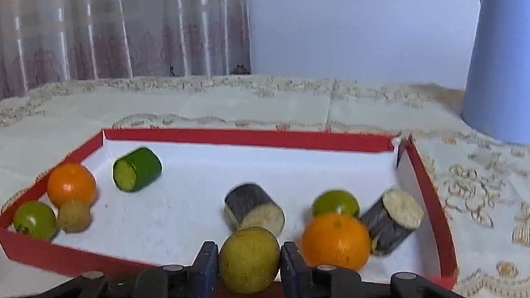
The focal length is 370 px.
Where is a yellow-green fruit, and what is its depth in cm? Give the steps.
Location: (250, 251)
Edge pixels: (249, 227), (249, 293)
Apparent size = 293 − 227 = 66 px
True size ≈ 2.3 cm
Depth = focal length × true size / apparent size = 370 × 2.3 / 66 = 12.9 cm
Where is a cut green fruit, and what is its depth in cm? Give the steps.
Location: (139, 167)
Edge pixels: (127, 154), (145, 186)
Apparent size = √((145 − 127)² + (186 − 154)²) = 37 px
True size ≈ 3.3 cm
Depth = focal length × true size / apparent size = 370 × 3.3 / 37 = 33.0 cm
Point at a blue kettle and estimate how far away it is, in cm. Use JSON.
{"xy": [515, 90], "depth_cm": 37.4}
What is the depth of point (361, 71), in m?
1.139
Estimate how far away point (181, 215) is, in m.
0.285
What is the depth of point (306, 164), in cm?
34.3
